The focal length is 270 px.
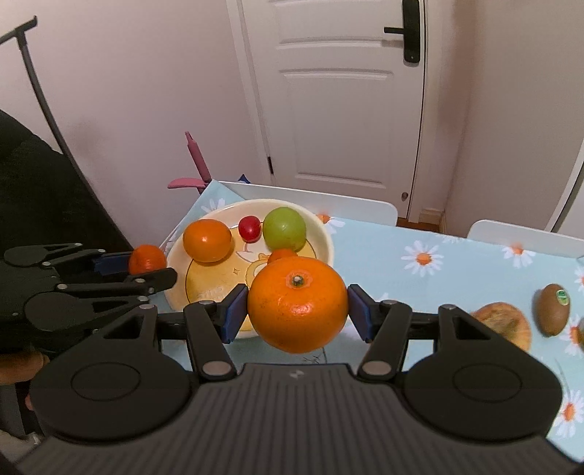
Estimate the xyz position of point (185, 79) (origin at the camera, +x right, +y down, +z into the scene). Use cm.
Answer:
(-39.9, -52.6, 83.3)

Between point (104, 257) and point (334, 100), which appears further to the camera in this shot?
point (334, 100)

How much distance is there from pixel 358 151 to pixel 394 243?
0.99m

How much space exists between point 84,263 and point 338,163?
1.25 meters

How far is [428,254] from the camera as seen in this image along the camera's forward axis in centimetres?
30.5

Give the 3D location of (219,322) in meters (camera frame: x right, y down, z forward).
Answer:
(-0.029, 0.037, 0.096)

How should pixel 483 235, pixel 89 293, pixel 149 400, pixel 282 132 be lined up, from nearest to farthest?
pixel 149 400
pixel 89 293
pixel 483 235
pixel 282 132

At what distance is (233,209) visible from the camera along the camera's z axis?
368 millimetres

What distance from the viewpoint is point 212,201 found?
382 millimetres

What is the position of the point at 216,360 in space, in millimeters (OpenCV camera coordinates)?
(-20, 34, 60)

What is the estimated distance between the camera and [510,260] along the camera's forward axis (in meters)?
0.27

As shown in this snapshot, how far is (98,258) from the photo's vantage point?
7.33 inches

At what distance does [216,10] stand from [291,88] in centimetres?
50.7

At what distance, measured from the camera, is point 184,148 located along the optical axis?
92.2 cm

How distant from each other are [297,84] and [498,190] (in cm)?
91.9

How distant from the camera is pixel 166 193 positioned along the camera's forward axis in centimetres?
88.2

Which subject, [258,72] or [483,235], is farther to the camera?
[258,72]

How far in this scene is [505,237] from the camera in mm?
284

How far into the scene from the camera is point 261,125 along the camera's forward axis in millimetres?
1310

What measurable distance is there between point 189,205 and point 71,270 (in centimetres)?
89.0

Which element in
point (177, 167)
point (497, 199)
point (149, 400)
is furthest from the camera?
point (177, 167)

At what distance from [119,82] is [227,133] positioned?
60.9 cm

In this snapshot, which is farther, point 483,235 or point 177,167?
point 177,167
